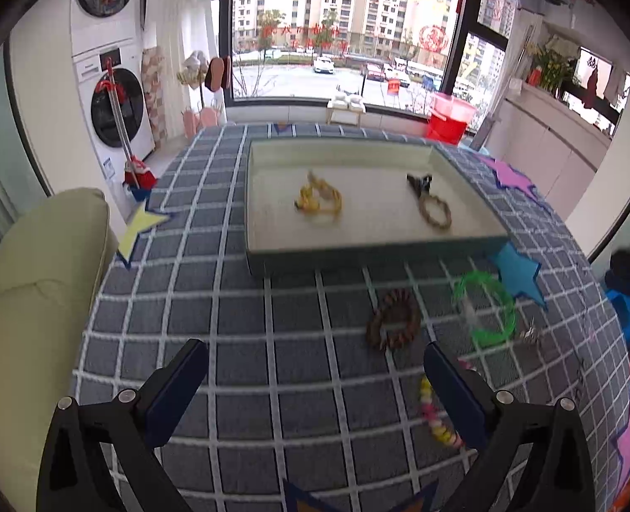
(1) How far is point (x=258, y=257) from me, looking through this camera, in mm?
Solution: The camera is 190 mm from point (x=258, y=257).
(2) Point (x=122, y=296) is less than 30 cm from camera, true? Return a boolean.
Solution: true
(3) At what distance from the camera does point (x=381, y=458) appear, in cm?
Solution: That's 12.5 cm.
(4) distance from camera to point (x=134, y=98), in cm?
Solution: Looks like 106.7 cm.
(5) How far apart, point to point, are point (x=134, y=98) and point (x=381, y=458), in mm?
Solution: roughly 1855 mm
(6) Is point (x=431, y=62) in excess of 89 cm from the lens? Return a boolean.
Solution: true
